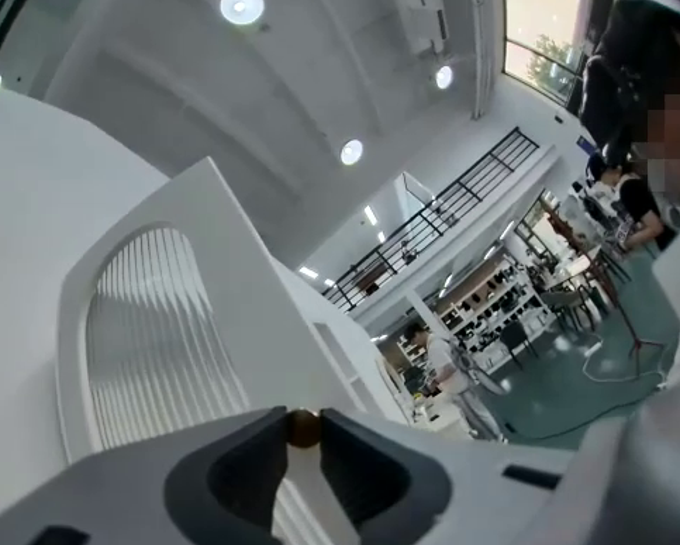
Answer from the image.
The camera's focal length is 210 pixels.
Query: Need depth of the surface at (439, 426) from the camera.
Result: Its depth is about 66.1 in.
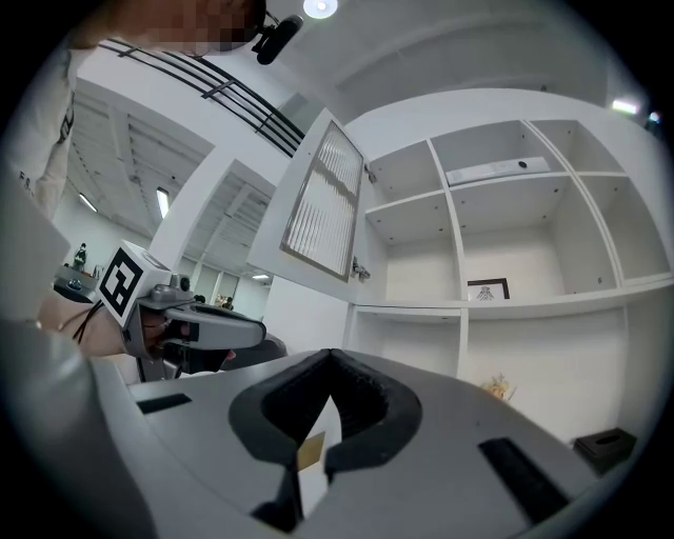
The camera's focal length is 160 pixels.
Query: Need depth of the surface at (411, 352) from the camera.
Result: Its depth is about 18.9 in.
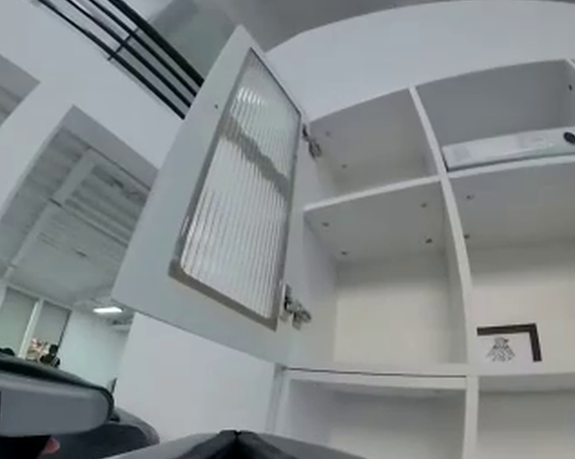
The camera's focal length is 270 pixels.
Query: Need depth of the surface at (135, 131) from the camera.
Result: Its depth is about 57.4 in.
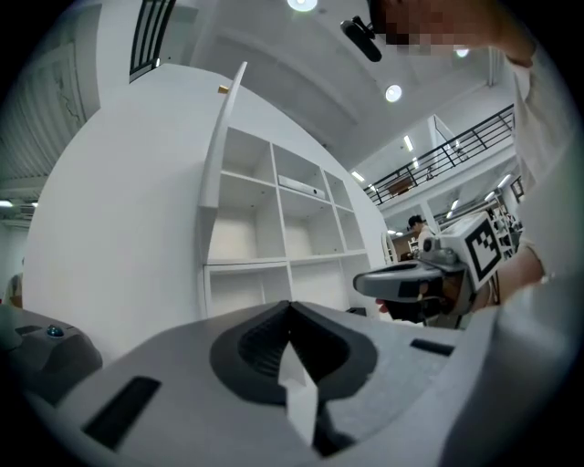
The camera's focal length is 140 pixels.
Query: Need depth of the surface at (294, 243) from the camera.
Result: Its depth is about 33.0 in.
